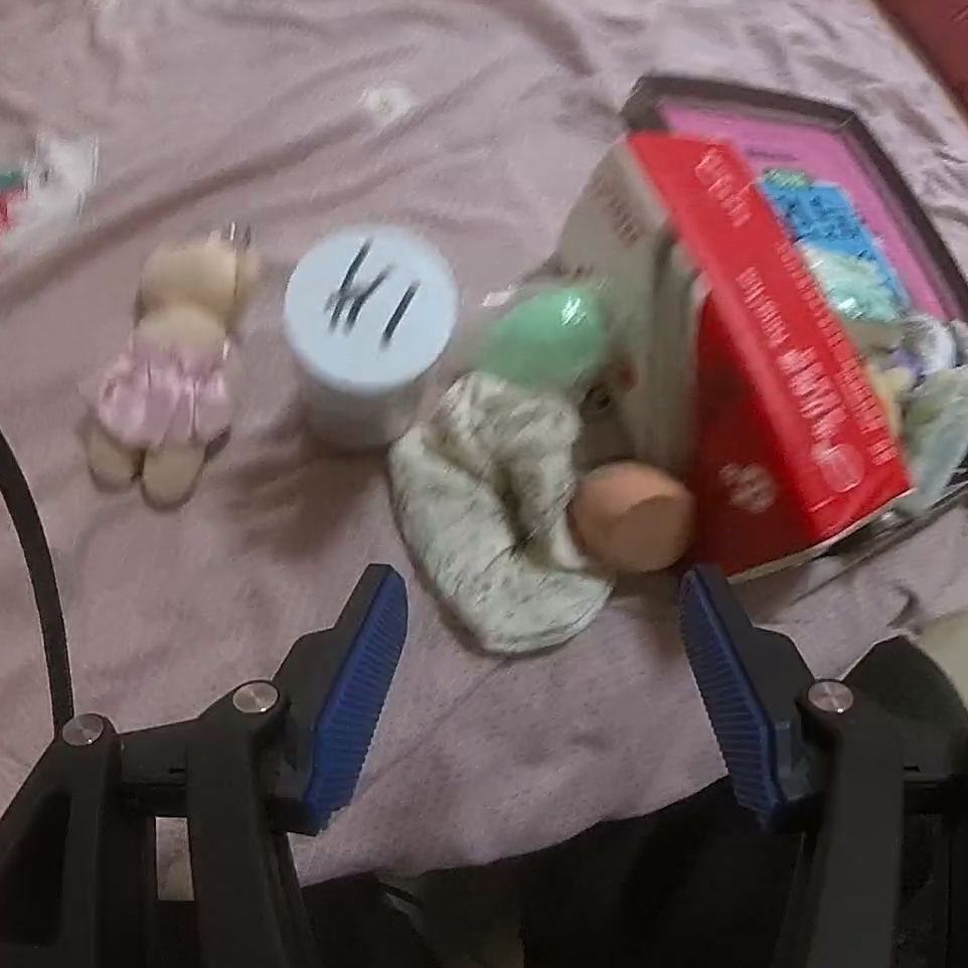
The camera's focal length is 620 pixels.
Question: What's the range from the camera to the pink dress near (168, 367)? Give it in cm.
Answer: 20.3 centimeters

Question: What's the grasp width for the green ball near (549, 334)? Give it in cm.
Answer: 4.7 centimeters

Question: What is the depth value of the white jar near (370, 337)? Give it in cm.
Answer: 16.3 centimeters

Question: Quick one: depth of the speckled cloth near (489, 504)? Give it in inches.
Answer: 9.3 inches

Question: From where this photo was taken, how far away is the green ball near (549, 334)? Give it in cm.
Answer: 24.2 centimeters

